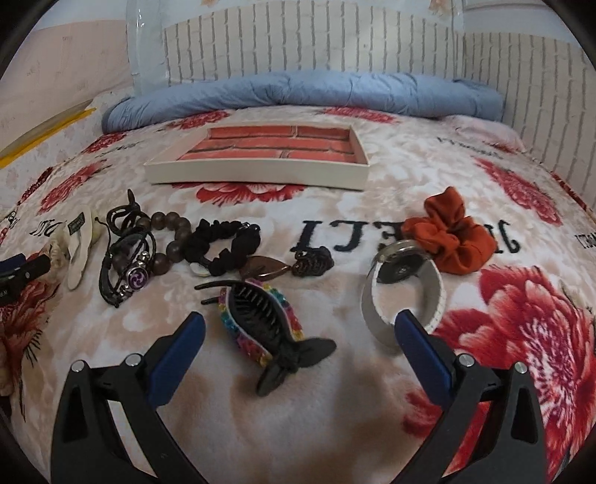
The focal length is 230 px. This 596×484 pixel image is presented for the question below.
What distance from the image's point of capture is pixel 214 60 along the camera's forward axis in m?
0.94

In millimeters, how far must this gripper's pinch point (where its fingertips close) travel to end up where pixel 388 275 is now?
73

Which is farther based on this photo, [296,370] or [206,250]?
[206,250]

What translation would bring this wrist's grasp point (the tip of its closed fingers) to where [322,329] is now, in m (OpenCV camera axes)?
(0.013, 0.016, 0.005)

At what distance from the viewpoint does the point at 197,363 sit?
0.11m

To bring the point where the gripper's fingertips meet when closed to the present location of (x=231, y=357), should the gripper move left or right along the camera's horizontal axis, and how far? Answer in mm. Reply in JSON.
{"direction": "left", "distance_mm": 39}

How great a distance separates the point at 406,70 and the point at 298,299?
1.45 meters

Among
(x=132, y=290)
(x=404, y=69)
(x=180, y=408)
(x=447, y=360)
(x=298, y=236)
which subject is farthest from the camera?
(x=404, y=69)

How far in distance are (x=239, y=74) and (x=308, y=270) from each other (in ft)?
4.45

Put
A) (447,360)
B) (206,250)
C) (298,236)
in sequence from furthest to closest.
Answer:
1. (298,236)
2. (206,250)
3. (447,360)

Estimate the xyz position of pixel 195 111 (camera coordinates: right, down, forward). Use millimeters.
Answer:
(-438, -562, 778)

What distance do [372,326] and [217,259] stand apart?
0.12 meters

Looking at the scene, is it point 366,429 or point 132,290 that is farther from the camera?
point 132,290

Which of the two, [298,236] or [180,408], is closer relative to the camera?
[180,408]

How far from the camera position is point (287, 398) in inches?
3.90

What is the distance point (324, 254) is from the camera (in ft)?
0.57

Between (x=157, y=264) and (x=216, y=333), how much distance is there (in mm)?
86

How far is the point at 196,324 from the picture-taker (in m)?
0.10

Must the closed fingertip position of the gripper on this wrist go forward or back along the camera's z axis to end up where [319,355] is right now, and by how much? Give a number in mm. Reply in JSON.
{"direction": "back", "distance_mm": 21}

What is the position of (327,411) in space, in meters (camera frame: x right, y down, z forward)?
(0.014, 0.085, 0.094)

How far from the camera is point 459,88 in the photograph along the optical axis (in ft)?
2.05

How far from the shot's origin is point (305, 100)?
76.3 centimetres

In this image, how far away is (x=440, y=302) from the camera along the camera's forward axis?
0.411 ft

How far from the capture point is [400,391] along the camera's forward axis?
0.323ft

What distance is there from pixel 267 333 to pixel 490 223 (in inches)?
11.71

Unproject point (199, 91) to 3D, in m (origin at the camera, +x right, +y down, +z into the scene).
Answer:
(-0.428, -0.661, 0.760)

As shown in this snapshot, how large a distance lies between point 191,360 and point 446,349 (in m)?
0.11
